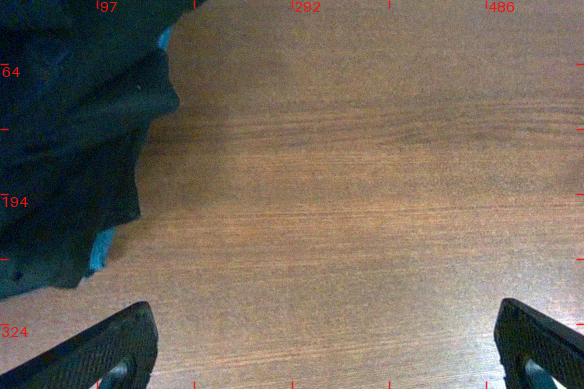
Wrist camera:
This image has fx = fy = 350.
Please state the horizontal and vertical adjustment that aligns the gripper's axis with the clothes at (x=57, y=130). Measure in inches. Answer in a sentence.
Move 5.6 inches left and 0.9 inches up to align with the clothes at (x=57, y=130).
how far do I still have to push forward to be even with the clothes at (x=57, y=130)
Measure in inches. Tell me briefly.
Something like 4.3 inches.
